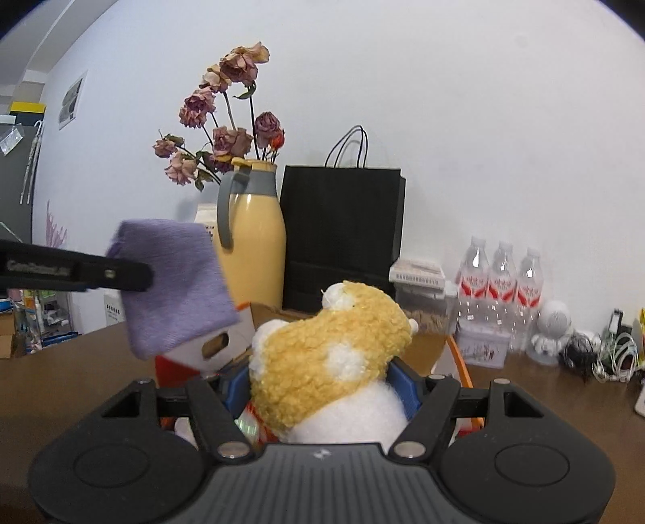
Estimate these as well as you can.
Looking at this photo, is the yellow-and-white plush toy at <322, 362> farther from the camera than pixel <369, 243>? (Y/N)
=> N
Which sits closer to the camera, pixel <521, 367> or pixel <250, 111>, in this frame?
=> Pixel <521, 367>
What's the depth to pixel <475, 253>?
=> 55.4 cm
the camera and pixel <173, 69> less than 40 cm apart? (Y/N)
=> N
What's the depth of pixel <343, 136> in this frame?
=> 63.0 cm
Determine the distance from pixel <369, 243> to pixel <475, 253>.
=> 22.8 cm
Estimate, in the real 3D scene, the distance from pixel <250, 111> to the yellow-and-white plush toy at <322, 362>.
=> 80.6 cm
